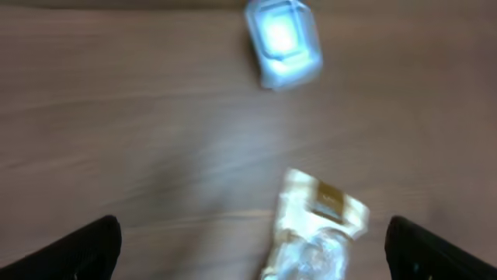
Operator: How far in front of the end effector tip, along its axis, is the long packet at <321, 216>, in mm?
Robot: 272 mm.
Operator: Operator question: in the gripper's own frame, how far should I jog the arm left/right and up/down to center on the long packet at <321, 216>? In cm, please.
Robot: 12.8 cm right, 24.5 cm down.
